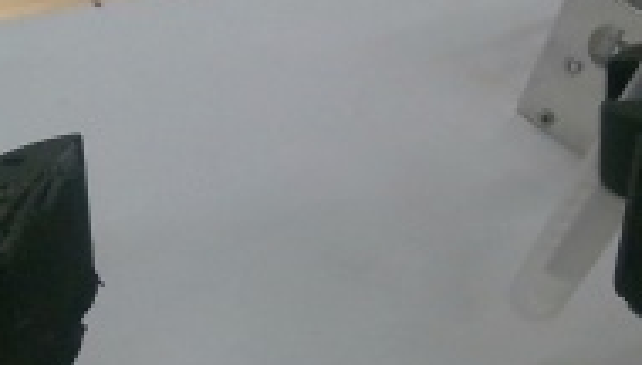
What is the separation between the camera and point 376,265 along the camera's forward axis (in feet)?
0.898

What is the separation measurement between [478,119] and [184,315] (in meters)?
0.180

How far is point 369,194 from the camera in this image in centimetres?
30.1

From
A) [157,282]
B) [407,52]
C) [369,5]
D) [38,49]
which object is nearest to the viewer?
[157,282]

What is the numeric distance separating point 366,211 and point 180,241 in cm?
7.6

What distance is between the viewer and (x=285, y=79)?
1.141 ft

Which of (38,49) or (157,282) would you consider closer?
(157,282)

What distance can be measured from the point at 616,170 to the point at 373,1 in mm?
282

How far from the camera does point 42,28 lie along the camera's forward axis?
34.3 cm

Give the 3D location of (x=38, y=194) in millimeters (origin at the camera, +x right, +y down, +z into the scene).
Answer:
(-32, 1, 81)

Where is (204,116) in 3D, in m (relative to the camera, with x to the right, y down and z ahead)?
(-0.051, -0.029, 0.317)

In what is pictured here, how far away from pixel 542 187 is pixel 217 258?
0.150 m

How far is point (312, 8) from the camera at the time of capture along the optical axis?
401 mm

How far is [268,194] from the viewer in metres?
0.290

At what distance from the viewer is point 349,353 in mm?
243

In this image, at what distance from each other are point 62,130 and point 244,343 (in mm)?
123

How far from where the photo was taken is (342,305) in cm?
25.7

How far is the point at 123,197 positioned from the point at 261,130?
72mm

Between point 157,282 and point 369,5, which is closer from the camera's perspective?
point 157,282

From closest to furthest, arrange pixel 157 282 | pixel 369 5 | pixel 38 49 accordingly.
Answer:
pixel 157 282
pixel 38 49
pixel 369 5

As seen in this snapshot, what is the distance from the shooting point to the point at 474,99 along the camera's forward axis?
1.199 ft

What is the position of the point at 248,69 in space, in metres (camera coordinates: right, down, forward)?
(-0.035, -0.054, 0.348)
